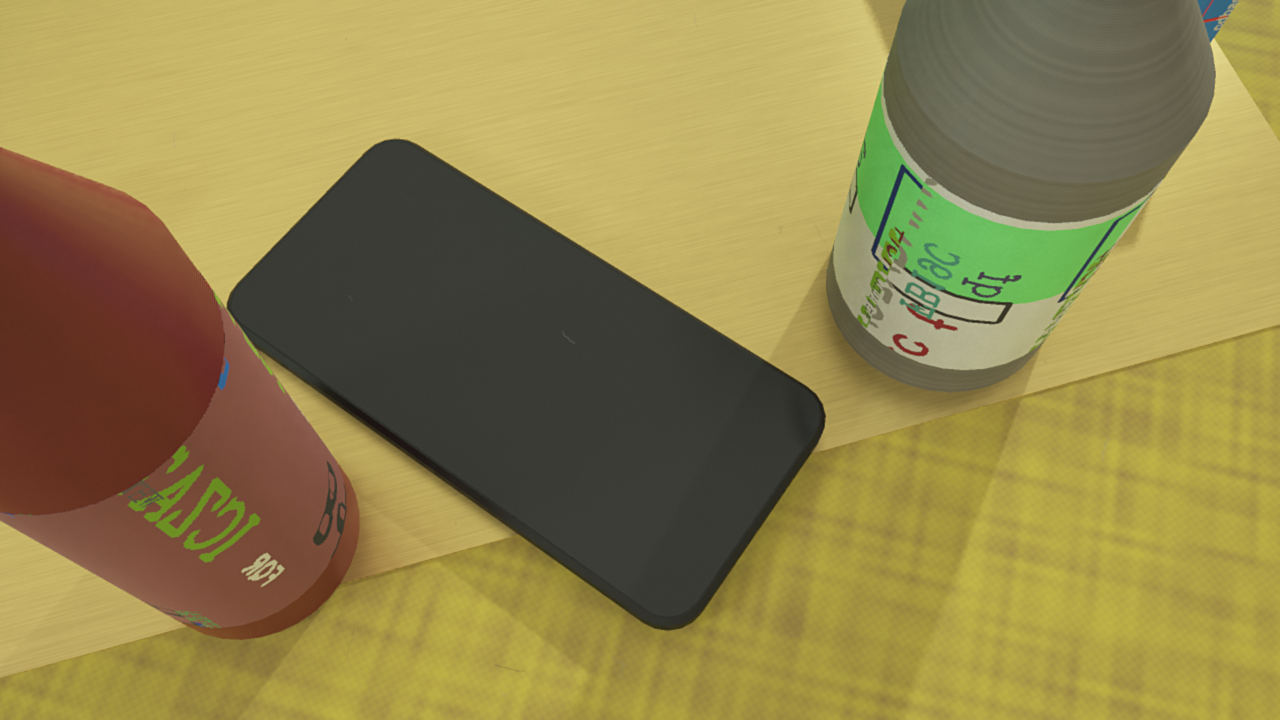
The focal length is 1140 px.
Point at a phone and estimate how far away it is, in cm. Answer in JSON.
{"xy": [533, 378], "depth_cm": 30.4}
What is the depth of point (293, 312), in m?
0.313
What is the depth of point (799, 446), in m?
0.296
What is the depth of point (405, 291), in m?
0.316
